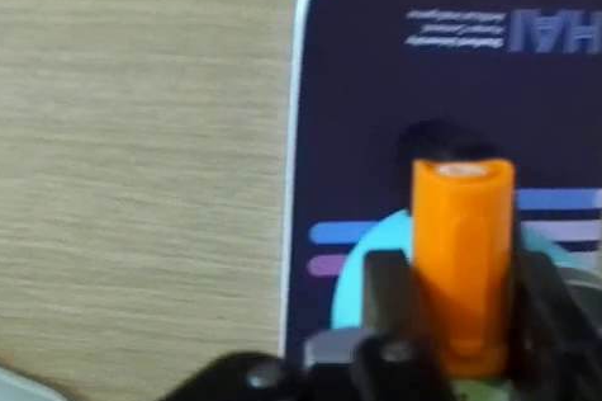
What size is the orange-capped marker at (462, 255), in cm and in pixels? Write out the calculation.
Physical span ≈ 3.7 cm
Endpoints: (462, 161), (462, 377)
Span in the image = 377 − 161 = 216 px
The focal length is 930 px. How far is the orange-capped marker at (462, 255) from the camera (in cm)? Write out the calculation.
Depth = focal length × physical span / span in the image = 930 × 3.7 / 216 = 15.9 cm
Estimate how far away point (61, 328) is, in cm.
37.4
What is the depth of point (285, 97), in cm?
36.5
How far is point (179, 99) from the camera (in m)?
0.359
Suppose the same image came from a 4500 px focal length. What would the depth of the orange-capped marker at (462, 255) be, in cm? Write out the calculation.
Depth = focal length × physical span / span in the image = 4500 × 3.7 / 216 = 77.1 cm
